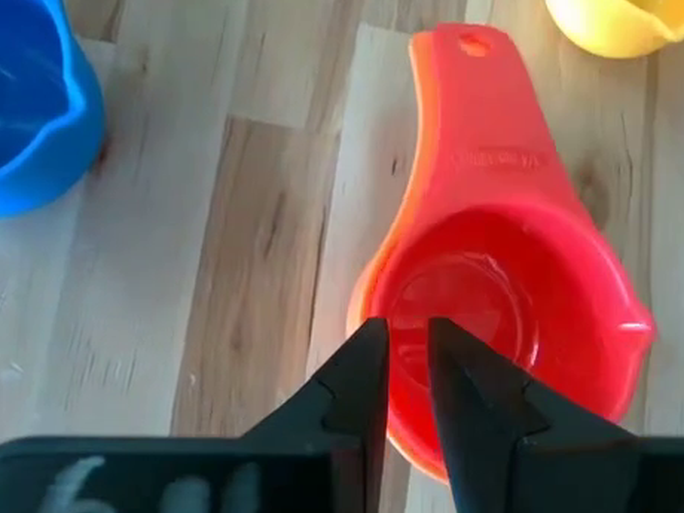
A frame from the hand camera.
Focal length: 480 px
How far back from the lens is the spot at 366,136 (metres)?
Roughly 0.191 metres.
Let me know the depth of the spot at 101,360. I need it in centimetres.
17.1 centimetres or so.
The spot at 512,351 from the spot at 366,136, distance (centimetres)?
My estimate is 9.9 centimetres.
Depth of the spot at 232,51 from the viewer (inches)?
About 7.4 inches from the camera.
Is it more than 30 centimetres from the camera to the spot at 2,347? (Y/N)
N
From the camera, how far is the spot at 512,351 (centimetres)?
About 16.4 centimetres from the camera.
